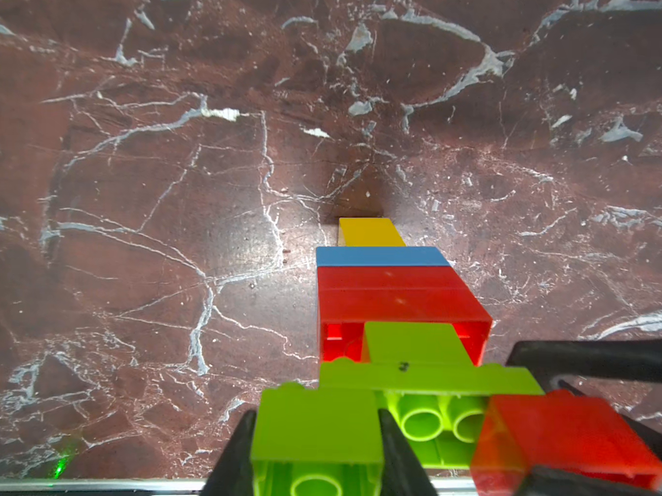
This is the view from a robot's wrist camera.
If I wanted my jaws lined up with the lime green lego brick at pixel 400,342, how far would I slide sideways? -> 28 millimeters right
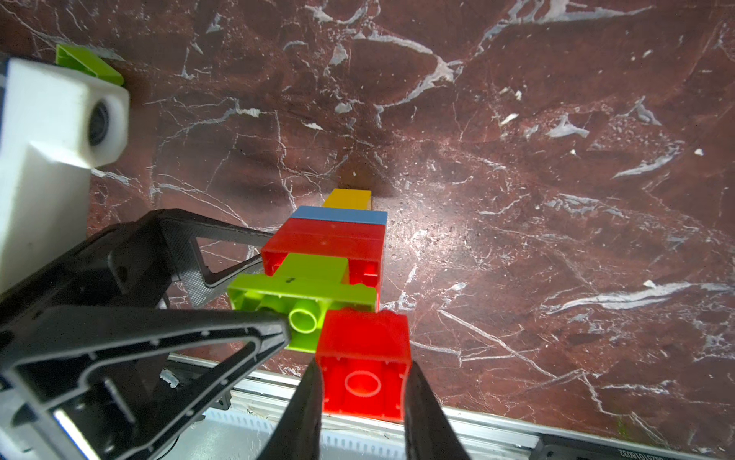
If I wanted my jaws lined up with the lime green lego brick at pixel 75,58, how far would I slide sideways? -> 213 millimeters left
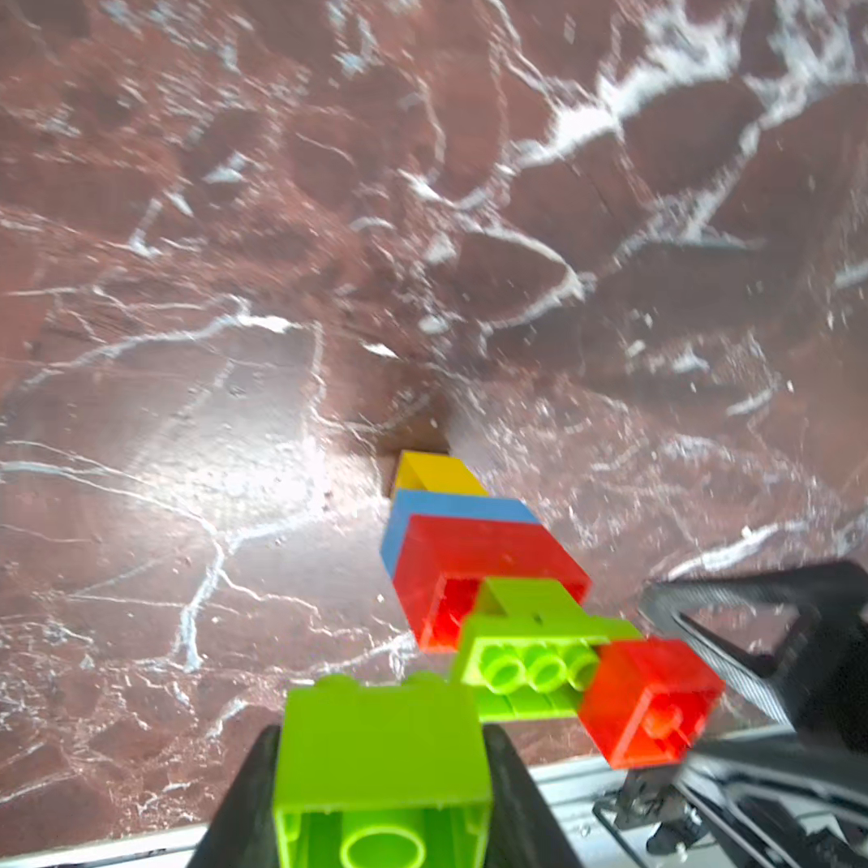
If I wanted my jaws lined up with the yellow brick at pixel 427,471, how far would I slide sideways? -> 22 millimeters right
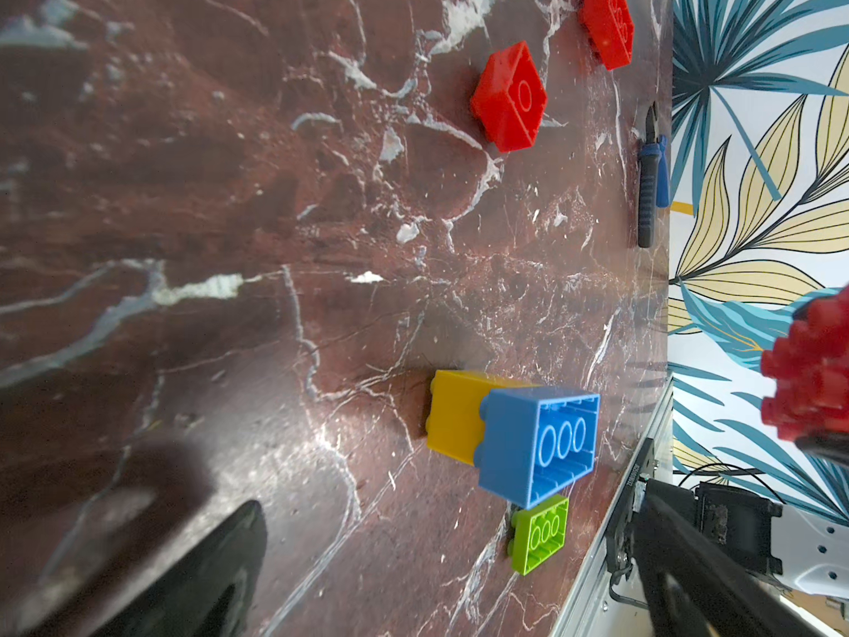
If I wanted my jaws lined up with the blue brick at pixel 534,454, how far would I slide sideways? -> 27 millimeters right
